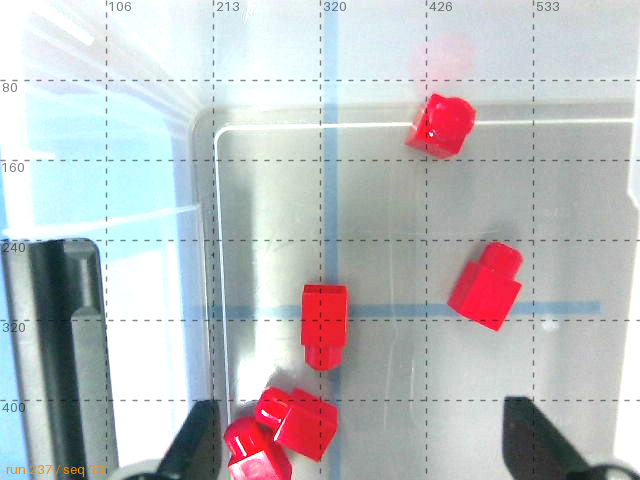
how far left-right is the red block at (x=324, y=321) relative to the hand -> Left by 12 millimeters
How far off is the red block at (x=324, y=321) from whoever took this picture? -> Roughly 317 millimeters
